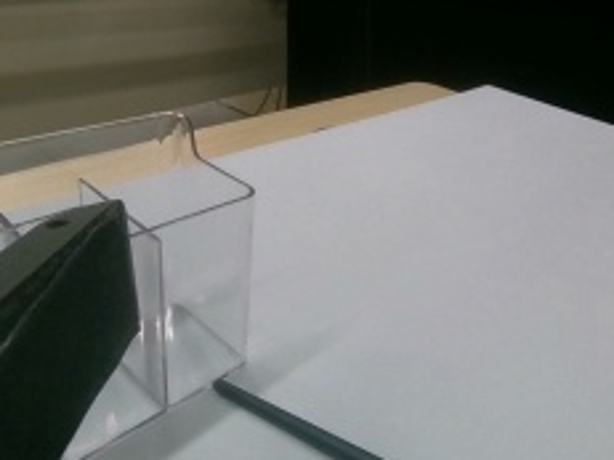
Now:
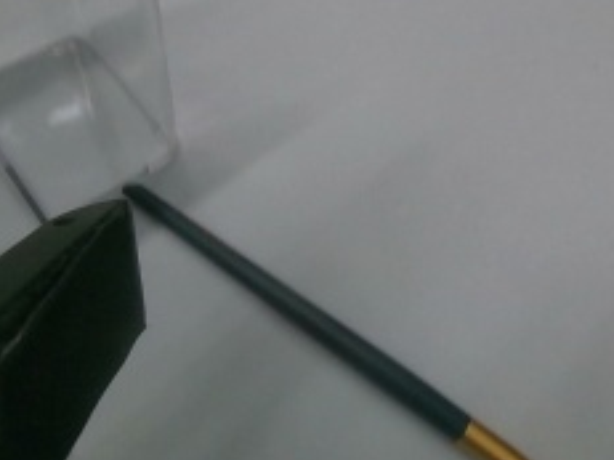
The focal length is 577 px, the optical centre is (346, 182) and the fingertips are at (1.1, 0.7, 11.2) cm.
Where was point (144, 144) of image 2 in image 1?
[225, 360]
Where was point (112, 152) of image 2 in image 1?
[204, 365]
